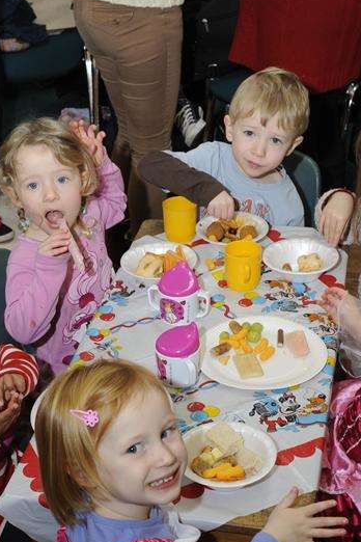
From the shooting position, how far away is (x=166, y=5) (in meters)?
2.97

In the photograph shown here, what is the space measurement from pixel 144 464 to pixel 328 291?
853 millimetres

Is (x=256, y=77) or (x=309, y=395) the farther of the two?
(x=256, y=77)

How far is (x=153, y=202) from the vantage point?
10.6 feet

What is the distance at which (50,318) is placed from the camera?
204 centimetres

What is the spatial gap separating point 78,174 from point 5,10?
2162 millimetres

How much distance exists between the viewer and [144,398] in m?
1.24

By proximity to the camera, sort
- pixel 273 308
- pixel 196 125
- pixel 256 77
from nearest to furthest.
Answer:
pixel 273 308, pixel 256 77, pixel 196 125

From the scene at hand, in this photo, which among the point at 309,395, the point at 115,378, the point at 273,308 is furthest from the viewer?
the point at 273,308

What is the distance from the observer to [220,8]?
3.78m

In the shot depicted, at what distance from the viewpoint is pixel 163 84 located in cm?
316

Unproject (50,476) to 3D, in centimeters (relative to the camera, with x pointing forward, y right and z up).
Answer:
(125, -19, -30)

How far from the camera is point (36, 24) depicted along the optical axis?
13.4 feet

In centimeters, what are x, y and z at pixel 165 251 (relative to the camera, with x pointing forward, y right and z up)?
(213, -4, 4)

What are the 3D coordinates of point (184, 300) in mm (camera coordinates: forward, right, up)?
(1775, 7, -60)

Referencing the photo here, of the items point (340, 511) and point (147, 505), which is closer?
point (147, 505)

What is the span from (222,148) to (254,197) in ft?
0.53

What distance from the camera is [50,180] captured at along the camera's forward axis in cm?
207

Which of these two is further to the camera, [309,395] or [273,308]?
[273,308]

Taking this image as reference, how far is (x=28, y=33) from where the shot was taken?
4.02m

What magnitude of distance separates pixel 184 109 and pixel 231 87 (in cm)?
70

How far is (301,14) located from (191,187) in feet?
3.18

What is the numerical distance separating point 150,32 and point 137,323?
145cm
